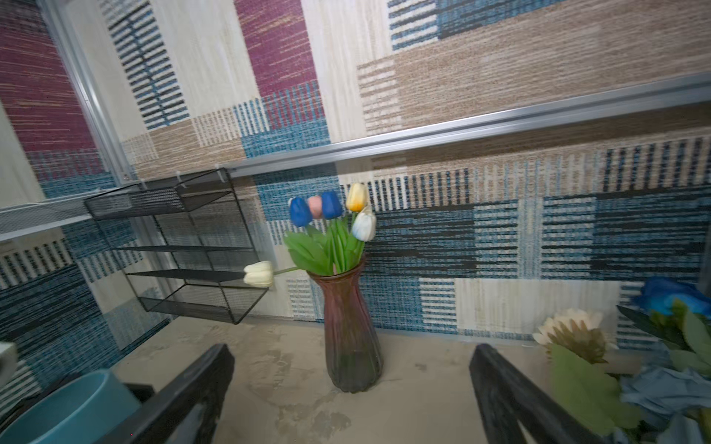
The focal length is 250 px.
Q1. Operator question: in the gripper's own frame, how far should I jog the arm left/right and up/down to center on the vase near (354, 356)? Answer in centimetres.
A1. Right: 0.7 centimetres, down: 29.2 centimetres.

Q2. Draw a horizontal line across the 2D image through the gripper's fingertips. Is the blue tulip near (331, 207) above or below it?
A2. Above.

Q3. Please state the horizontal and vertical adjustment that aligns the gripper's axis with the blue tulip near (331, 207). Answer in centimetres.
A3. Left: 2.8 centimetres, down: 7.9 centimetres.

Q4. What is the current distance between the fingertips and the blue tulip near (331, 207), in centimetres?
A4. Approximately 32.1 centimetres.

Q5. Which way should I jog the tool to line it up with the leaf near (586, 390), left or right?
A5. Right.

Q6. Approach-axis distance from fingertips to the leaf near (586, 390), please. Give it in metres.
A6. Approximately 0.118 metres.

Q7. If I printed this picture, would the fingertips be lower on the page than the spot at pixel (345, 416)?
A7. No.

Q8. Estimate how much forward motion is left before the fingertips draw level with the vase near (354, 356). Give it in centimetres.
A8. Approximately 21.4 centimetres.

